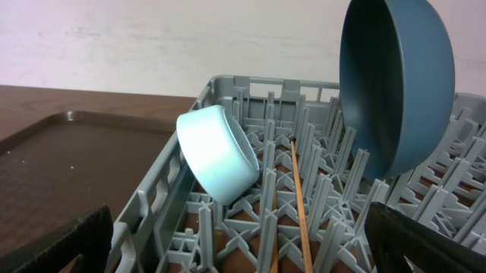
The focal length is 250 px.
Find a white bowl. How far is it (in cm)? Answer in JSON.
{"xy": [220, 156], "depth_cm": 23.8}
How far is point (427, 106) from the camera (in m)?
0.181
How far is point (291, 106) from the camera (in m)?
0.481
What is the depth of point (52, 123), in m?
0.477
